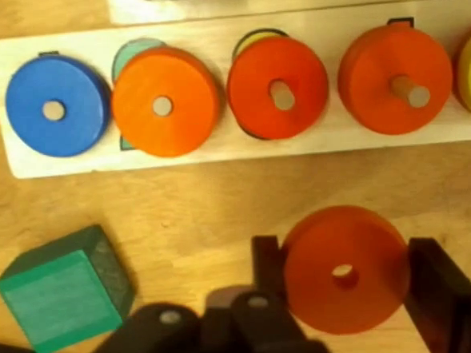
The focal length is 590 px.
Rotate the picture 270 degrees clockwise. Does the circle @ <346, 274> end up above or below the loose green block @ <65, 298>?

above

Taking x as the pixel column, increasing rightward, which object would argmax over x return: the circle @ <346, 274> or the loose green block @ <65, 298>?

the circle

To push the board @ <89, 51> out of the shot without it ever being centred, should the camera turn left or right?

right

